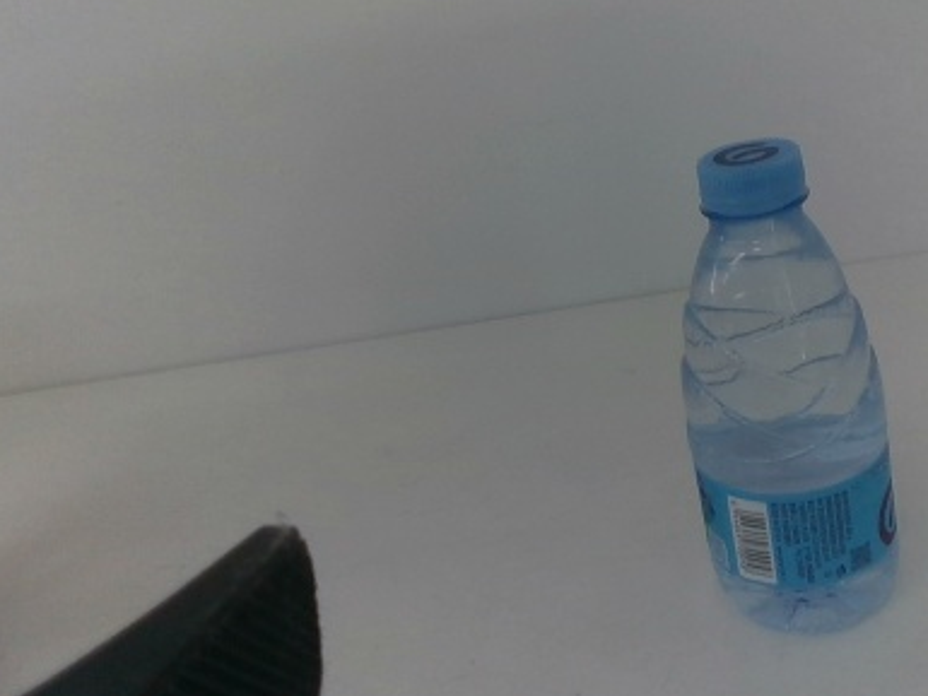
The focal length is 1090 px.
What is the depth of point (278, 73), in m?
0.608
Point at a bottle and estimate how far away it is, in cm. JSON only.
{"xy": [779, 369], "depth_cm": 32.9}
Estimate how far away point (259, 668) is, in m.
0.100
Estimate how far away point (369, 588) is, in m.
0.434
